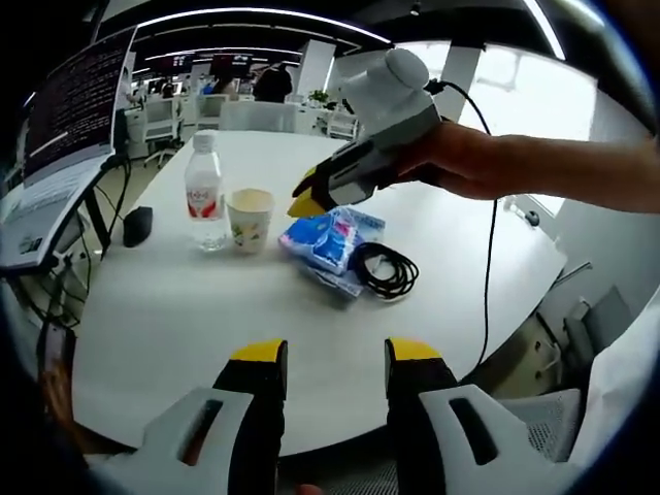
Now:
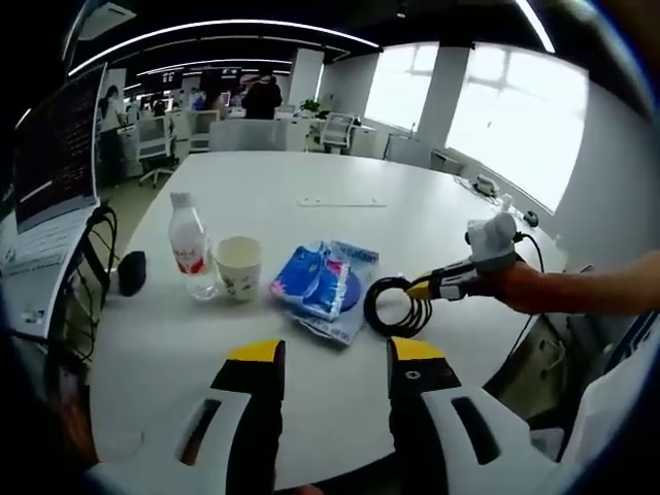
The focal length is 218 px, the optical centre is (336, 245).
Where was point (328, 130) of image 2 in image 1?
[335, 121]
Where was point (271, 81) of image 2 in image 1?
[283, 69]
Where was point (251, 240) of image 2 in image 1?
[264, 192]
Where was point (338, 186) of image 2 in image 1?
hidden
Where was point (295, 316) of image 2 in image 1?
[303, 265]
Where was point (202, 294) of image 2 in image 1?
[209, 245]
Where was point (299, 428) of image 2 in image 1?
[301, 382]
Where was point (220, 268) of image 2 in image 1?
[231, 215]
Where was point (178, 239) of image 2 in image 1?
[194, 182]
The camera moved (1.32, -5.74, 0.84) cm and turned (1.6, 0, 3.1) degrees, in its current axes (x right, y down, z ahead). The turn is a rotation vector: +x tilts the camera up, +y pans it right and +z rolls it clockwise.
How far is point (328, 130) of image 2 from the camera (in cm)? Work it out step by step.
Same point in image 1: (335, 121)
Lens distortion: too large to triangulate
Depth ≈ 308.7 cm
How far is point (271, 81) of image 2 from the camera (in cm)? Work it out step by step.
Same point in image 1: (283, 69)
Lens distortion: too large to triangulate
Depth ≈ 196.4 cm
